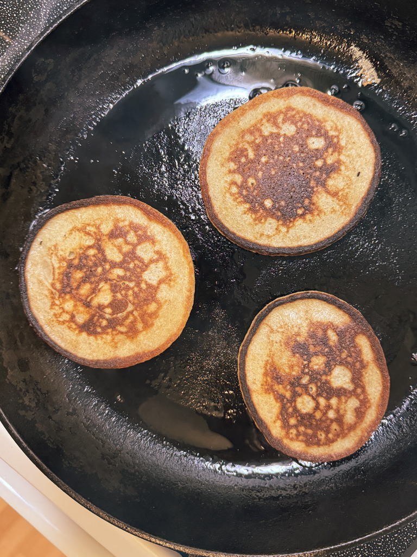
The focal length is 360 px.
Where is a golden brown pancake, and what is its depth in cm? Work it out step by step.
Pixel: (290, 172)
Endpoints: (204, 204), (374, 138)
Apparent span = sqrt((374 - 204)^2 + (204 - 138)^2) = 182 px
True span ≈ 9.4 cm
Distance from the camera = focal length * true span / apparent span = 360 * 9.4 / 182 = 18.6 cm
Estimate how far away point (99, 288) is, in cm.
18.6
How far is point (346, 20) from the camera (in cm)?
19.1
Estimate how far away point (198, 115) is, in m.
0.195
